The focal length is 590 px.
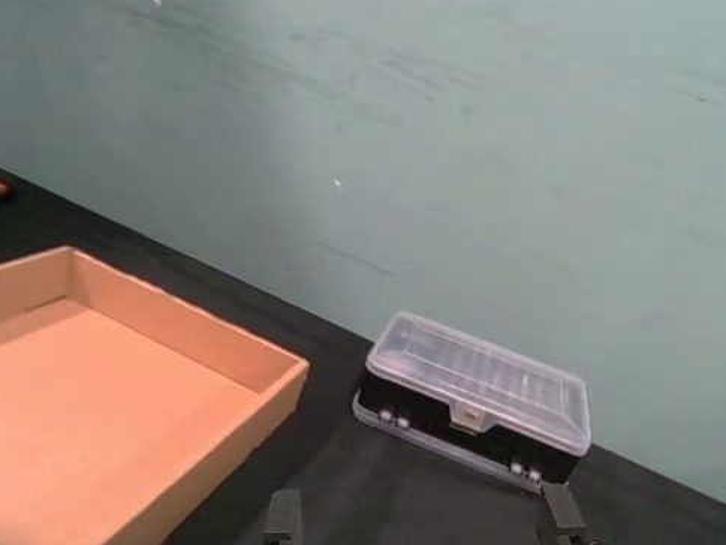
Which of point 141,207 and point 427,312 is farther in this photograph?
point 141,207

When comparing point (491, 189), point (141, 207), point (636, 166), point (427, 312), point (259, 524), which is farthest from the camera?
point (141, 207)

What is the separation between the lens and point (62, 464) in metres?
0.298

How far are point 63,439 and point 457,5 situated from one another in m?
0.583

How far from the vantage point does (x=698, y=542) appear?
38.5 centimetres

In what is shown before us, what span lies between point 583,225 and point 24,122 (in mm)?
877

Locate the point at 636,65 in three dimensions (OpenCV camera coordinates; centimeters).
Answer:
(28.1, -21.2, 60.7)

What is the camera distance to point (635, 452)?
718 millimetres

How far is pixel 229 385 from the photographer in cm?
39.7

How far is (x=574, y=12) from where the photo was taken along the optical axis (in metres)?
0.619

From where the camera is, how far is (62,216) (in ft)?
1.829

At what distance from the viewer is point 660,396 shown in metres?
0.685

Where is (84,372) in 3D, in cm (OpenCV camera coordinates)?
(-17.4, 6.2, 36.7)

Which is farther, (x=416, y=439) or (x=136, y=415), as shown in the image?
(x=416, y=439)

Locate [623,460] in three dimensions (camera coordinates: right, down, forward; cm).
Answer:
(20.5, 14.8, 45.0)

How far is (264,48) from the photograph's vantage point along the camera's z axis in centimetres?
77.0

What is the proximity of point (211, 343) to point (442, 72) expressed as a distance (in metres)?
0.443

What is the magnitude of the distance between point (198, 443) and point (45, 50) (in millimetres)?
819

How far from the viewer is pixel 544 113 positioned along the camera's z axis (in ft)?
2.150

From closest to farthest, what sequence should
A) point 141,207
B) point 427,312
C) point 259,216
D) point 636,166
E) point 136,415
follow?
point 136,415 → point 636,166 → point 427,312 → point 259,216 → point 141,207

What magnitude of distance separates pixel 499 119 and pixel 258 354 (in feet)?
1.405

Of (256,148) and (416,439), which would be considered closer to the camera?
(416,439)

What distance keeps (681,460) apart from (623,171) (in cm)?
36.1
